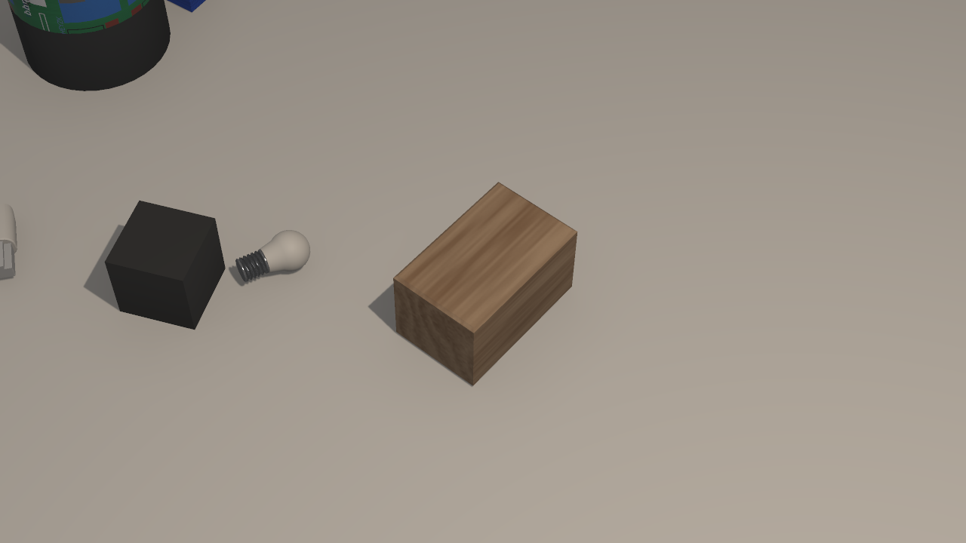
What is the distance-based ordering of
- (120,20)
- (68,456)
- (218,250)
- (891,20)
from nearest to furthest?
(68,456)
(218,250)
(120,20)
(891,20)

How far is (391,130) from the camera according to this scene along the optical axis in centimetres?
74.1

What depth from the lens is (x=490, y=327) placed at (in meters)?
0.626

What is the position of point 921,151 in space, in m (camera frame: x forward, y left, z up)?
(0.737, -0.220, 0.060)

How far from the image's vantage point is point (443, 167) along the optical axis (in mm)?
726

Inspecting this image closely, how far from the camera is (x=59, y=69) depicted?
0.745 m

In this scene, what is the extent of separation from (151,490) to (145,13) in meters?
0.256

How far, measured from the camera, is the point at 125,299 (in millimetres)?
661

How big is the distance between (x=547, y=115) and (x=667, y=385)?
17.1 centimetres

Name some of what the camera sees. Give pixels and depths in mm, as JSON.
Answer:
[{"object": "cube", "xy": [166, 265], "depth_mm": 641}]

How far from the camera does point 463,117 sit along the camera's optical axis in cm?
74.7

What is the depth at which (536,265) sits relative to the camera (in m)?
0.635

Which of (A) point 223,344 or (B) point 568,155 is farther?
(B) point 568,155

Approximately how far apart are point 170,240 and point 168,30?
173mm

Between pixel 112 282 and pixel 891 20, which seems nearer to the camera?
pixel 112 282

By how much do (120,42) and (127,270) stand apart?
0.497 ft

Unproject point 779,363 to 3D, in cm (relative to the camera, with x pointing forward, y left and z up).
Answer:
(65.8, -13.3, -4.1)

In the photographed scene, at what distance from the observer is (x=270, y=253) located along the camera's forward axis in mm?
672
